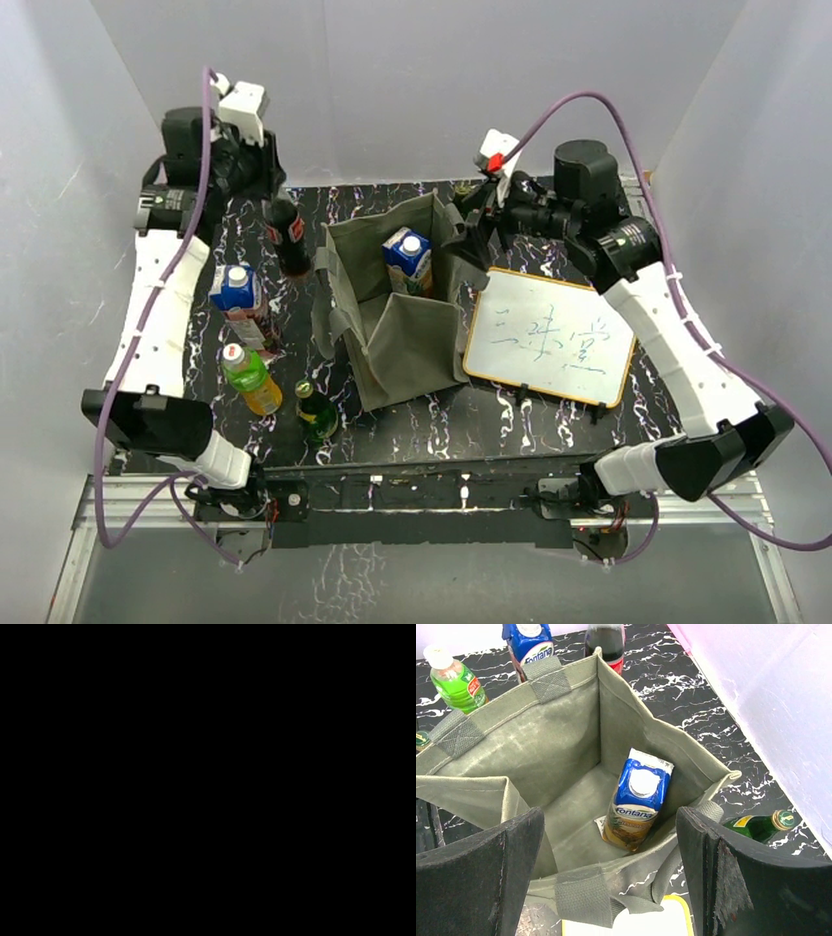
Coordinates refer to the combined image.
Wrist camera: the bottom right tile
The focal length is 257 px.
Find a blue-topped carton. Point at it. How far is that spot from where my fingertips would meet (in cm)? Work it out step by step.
Where the fingertips would meet: pixel (610, 811), depth ≈ 14.9 cm
Blue-topped carton: pixel (636, 803), depth ≈ 30.6 cm
Forward = object depth − fingertip depth = 30.6 − 14.9 = 15.7 cm
Right of the fingertips ≈ 2.3 cm
Down from the fingertips ≈ 0.8 cm
Total distance = √(forward² + right² + down²) = √(15.7² + 2.3² + 0.8²) = 15.9 cm
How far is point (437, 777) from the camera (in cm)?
22.2
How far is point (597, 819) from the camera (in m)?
0.509
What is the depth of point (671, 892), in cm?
47.9
